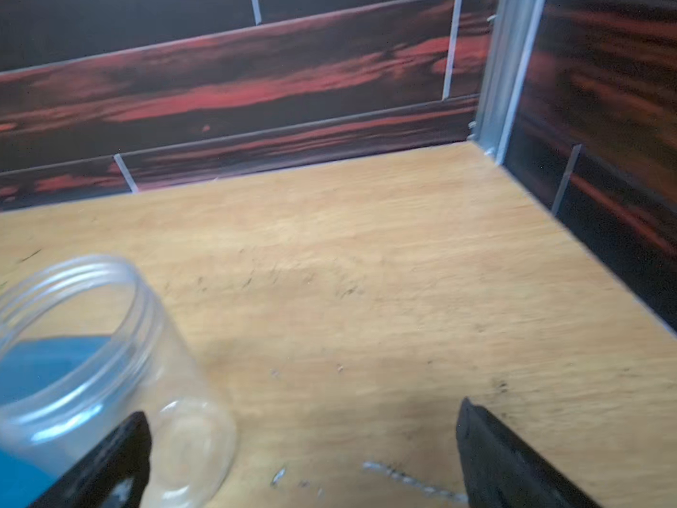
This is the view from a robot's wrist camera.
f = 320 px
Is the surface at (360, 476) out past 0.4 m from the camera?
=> No.
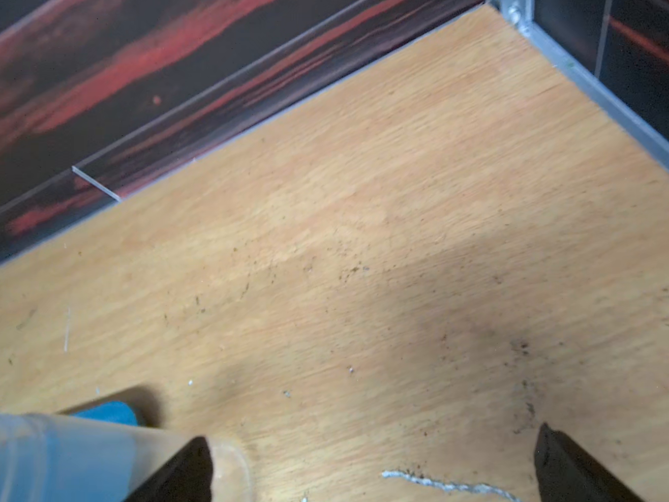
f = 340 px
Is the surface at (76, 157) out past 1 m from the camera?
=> No.
